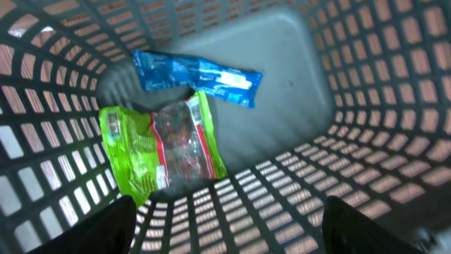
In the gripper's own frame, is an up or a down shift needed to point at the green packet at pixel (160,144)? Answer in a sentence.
The gripper should go down.
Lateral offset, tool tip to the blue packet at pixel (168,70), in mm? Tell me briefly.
Probably 84 mm left.
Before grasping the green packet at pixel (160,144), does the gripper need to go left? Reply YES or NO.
YES
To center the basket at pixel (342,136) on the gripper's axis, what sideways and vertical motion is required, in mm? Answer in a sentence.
Move 180 mm right and 96 mm down.
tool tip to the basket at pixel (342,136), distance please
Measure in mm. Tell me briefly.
317 mm.
